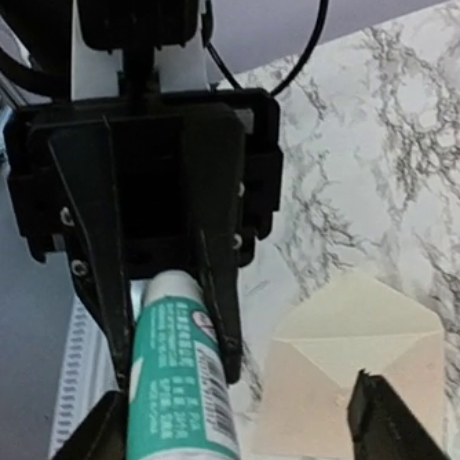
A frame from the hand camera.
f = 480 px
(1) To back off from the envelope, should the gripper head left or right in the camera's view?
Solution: left
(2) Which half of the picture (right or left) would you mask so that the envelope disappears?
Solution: right
